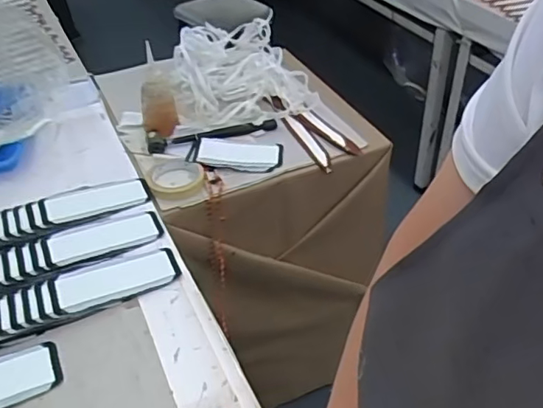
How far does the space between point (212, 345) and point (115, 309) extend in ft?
0.490

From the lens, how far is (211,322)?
2.286 ft

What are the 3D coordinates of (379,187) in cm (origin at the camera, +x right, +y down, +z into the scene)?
(20.6, -3.2, 103.1)

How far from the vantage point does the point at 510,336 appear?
20.8 centimetres

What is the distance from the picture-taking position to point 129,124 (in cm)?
109.5

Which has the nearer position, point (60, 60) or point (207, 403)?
point (207, 403)

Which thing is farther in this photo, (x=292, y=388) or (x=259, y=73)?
(x=292, y=388)

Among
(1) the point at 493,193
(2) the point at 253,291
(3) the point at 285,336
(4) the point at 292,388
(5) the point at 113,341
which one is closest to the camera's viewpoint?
(1) the point at 493,193

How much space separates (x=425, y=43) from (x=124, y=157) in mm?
1123

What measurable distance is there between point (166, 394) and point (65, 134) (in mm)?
559

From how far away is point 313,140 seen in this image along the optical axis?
1020 mm

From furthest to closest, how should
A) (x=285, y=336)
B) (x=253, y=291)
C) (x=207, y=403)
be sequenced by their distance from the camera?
(x=285, y=336), (x=253, y=291), (x=207, y=403)

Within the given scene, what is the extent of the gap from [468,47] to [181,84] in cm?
89.7

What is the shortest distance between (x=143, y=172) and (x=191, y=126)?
0.488ft

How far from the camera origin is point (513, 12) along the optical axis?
142.5cm

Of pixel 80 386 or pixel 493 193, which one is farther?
pixel 80 386

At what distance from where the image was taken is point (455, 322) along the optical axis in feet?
0.774

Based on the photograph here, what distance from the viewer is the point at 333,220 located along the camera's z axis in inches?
40.90

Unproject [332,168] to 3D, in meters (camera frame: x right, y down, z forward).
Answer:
(0.109, -0.062, 0.971)

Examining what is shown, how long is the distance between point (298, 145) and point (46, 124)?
0.429 m

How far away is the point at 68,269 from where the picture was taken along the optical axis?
77.5 centimetres

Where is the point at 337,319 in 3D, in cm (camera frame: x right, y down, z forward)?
(15.0, 25.9, 121.9)

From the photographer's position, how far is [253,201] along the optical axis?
37.34 inches
